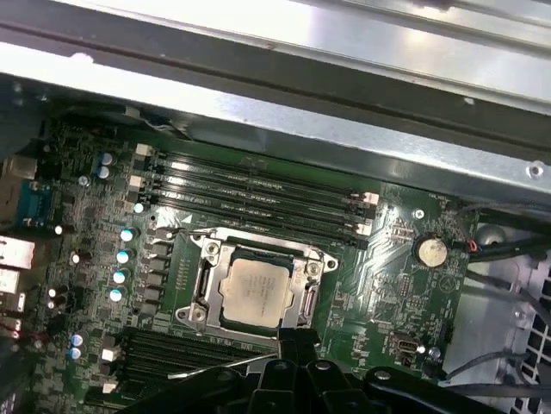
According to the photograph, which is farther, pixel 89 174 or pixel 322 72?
pixel 89 174

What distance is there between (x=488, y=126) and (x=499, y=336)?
24.6 cm

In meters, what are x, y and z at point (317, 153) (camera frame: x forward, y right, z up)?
(0.184, 0.023, 0.032)

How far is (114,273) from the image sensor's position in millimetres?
237

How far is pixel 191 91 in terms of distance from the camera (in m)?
0.083

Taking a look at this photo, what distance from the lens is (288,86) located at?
0.272ft

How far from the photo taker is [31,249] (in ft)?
0.676

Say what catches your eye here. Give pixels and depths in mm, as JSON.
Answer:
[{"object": "coin battery", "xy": [430, 252], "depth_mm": 236}, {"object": "motherboard socket", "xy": [255, 289], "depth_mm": 232}]

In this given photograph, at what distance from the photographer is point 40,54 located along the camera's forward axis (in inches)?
3.22

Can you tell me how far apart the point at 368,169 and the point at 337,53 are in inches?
4.33

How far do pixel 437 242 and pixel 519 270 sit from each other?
84 mm

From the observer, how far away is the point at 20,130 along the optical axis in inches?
6.86

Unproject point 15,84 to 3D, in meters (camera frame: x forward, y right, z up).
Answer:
(0.155, -0.119, 0.059)

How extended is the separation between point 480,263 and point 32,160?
0.320 metres

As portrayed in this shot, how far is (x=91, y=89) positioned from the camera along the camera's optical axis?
8.3 cm

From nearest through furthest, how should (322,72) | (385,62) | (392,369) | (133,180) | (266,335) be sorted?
(322,72) < (392,369) < (133,180) < (266,335) < (385,62)

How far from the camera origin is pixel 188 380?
0.334 ft

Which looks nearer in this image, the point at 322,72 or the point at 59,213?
the point at 322,72
